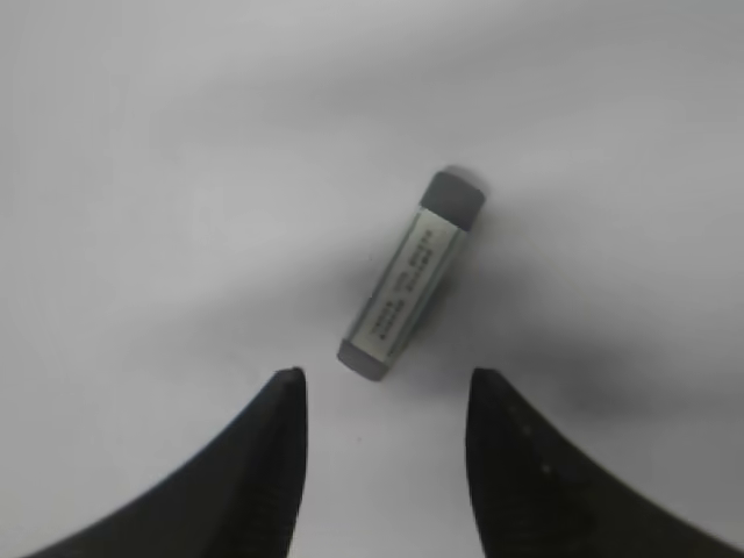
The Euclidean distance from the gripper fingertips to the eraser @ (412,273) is 4.5 cm.
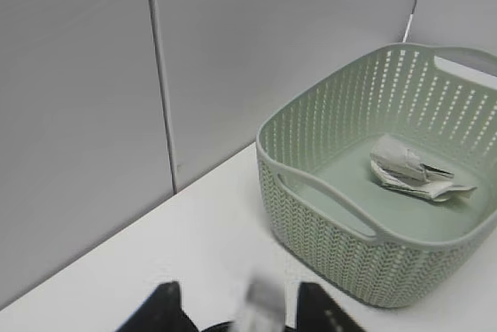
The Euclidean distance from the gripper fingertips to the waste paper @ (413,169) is 28.0 cm.
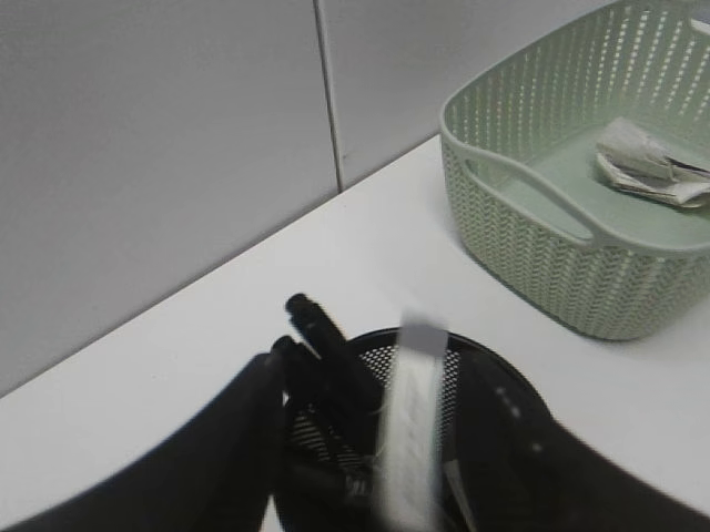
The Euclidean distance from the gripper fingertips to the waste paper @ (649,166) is 29.0 cm.
